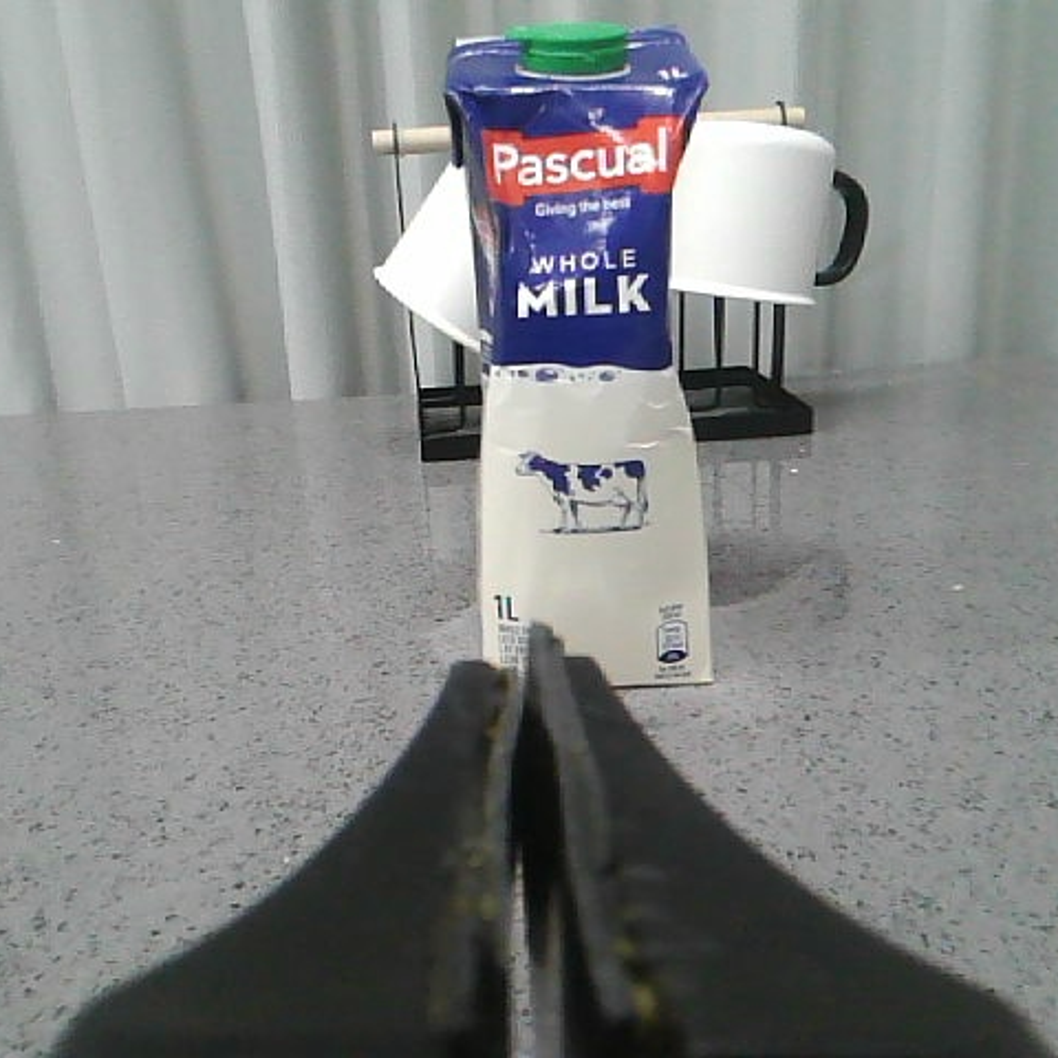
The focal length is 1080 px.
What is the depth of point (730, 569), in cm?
44.0
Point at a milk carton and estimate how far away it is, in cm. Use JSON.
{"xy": [574, 115], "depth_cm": 29.3}
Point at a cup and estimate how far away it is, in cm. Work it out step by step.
Position in the image: (754, 181)
Edges: (760, 301), (779, 125)
Apparent size = √((779 − 760)² + (301 − 125)²) = 177 px
Physical size ≈ 8.7 cm
Depth = focal length × physical size ÷ apparent size = 1080 × 8.7 ÷ 177 = 53.1 cm
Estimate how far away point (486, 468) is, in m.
0.324
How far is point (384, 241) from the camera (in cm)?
75.9
